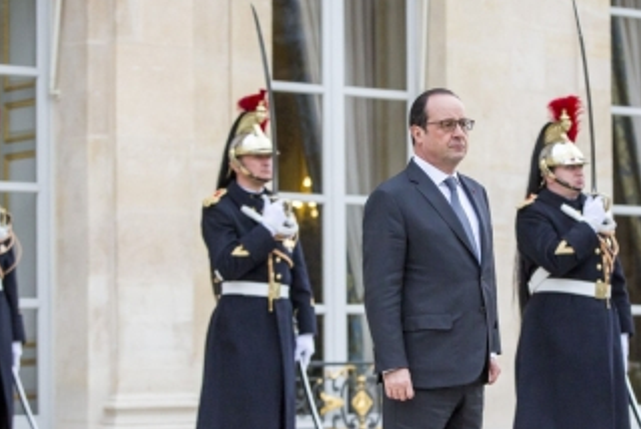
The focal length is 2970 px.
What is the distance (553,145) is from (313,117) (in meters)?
5.76

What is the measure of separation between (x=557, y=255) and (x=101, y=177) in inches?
173

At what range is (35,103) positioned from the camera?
17.4 meters

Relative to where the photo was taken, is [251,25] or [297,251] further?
[251,25]

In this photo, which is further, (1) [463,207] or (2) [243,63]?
(2) [243,63]

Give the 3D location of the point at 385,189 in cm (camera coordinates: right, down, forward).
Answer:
(21, -8, 938)

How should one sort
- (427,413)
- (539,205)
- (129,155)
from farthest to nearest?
(129,155)
(539,205)
(427,413)

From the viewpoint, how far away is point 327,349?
741 inches

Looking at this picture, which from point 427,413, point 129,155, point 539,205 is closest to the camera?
point 427,413

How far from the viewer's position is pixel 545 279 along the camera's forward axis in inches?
531

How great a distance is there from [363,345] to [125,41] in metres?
3.22

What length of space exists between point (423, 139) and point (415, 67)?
10113 millimetres

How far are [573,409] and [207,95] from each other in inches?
202

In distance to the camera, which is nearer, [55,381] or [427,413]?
[427,413]

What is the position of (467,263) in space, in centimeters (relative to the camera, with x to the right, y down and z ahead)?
(47, 16, 945)

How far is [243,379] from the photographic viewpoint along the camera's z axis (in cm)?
1382

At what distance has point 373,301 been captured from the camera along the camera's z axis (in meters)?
9.31

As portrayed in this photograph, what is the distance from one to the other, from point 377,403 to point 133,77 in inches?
129

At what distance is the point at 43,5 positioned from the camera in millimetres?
17372

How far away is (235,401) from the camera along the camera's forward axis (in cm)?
1378

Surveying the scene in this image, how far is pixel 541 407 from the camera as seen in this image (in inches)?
521

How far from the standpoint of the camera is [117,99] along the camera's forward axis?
661 inches

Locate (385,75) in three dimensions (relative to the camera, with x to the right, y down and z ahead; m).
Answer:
(0.43, -0.91, 19.52)
